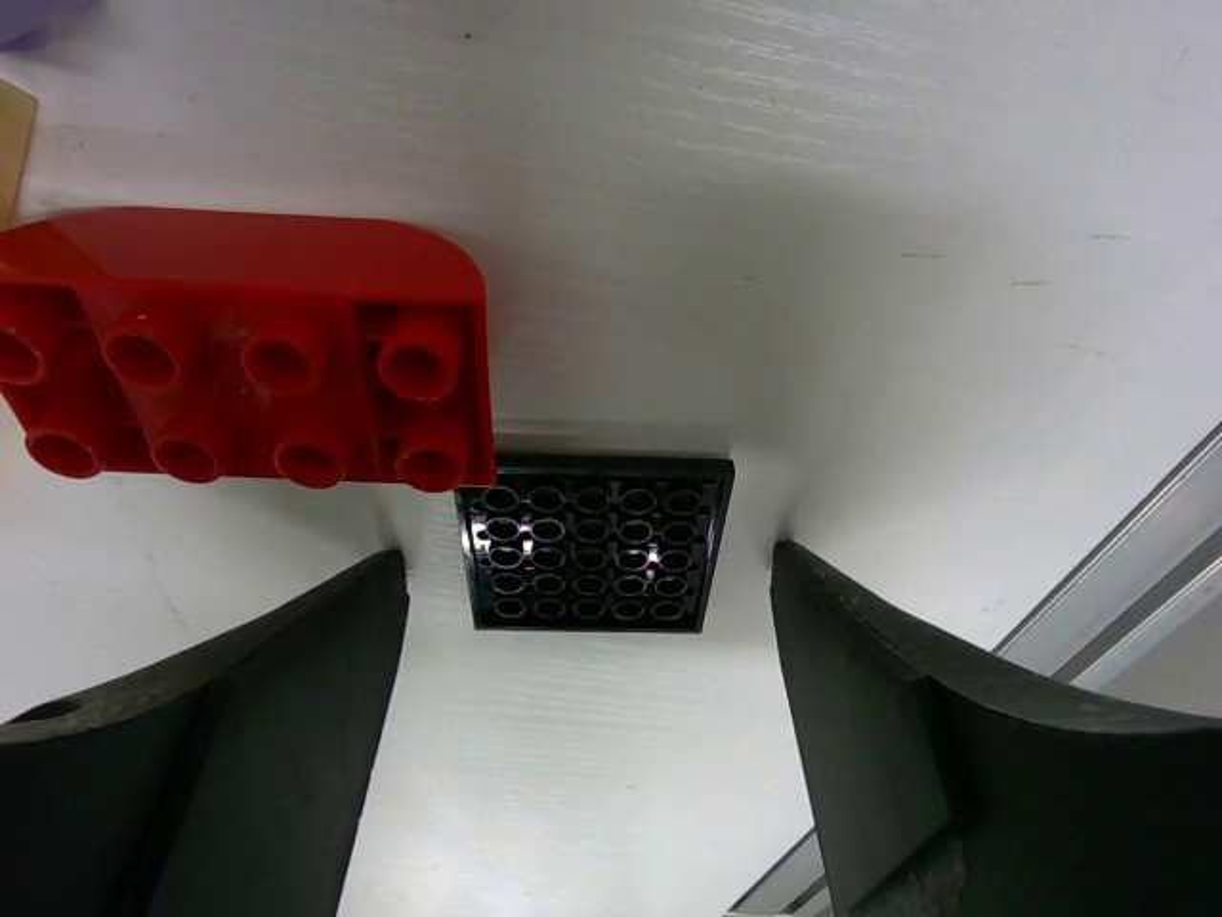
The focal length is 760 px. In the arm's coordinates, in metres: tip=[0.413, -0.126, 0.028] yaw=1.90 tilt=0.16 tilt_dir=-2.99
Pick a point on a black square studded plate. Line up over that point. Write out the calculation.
Black square studded plate: pixel (583, 543)
Where the gripper would land: (588, 561)
Gap right in the image ~ -0.001 m
Gap up in the image ~ 0.007 m
Image right, in the arm's axes = (cos(yaw), sin(yaw)) = (cos(1.90), sin(1.90)) = (-0.323, 0.946)
Image up, in the arm's axes = (-sin(yaw), cos(yaw)) = (-0.946, -0.323)
Move = gap right * image right + gap up * image up = -0.001 * (-0.323, 0.946) + 0.007 * (-0.946, -0.323) = (-0.006, -0.003) m
Goal = tip + move = (0.413, -0.126) + (-0.006, -0.003) = (0.407, -0.129) m
Distance to move = sqrt((-0.006)**2 + (-0.003)**2) = 0.007 m
Lined up to begin with (within 0.02 m)? 0.007 < 0.02, so yes
